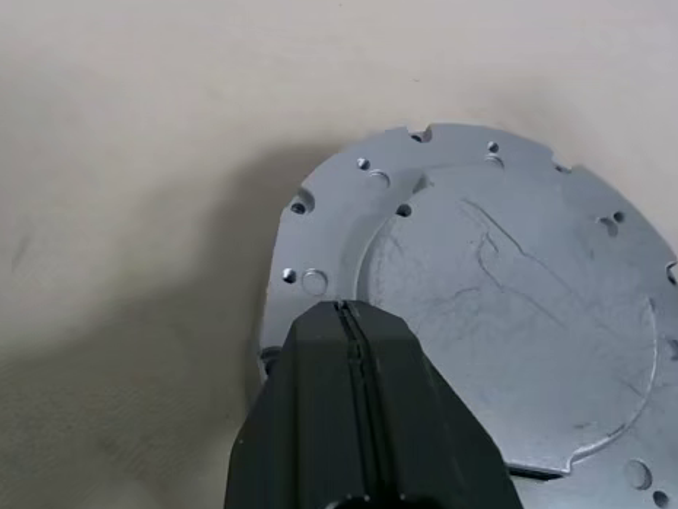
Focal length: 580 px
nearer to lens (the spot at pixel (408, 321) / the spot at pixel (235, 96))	the spot at pixel (408, 321)
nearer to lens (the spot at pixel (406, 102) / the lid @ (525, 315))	the lid @ (525, 315)
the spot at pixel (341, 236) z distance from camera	4.6 inches
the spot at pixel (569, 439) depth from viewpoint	4.2 inches
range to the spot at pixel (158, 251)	4.8 inches
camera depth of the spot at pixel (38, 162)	4.5 inches
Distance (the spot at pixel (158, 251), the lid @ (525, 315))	3.0 inches
